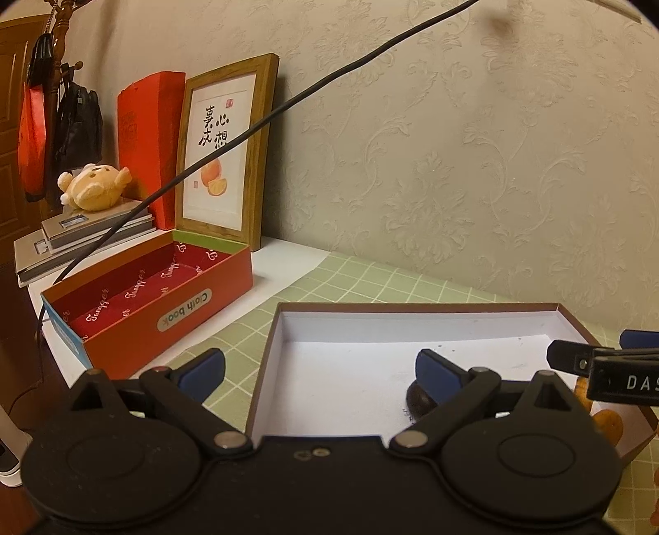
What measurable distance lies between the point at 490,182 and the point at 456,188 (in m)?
0.05

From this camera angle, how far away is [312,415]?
225mm

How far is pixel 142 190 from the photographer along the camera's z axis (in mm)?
625

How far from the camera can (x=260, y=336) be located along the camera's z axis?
31.4cm

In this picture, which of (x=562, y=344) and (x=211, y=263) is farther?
(x=211, y=263)

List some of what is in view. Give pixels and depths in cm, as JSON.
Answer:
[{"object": "open red box", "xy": [165, 296], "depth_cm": 26.9}, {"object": "dark fruit", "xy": [418, 403], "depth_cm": 19.6}, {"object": "plush toy", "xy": [95, 187], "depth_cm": 52.2}, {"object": "white tray", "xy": [412, 307], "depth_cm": 29.5}]

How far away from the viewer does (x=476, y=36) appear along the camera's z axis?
0.28 metres

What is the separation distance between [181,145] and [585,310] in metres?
0.81

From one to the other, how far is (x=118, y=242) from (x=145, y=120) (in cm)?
28.1

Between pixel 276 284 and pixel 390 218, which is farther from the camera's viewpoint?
pixel 390 218

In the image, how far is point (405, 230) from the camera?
18.10 inches

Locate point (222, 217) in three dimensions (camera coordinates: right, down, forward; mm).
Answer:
(-186, -115, 540)

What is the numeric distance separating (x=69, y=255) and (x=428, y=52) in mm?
730

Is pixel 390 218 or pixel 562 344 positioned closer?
pixel 562 344

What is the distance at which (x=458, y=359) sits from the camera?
0.28m

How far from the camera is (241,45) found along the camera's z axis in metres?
0.46

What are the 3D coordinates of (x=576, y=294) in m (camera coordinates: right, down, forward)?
(0.378, 0.023, 0.344)

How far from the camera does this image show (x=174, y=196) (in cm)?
61.5
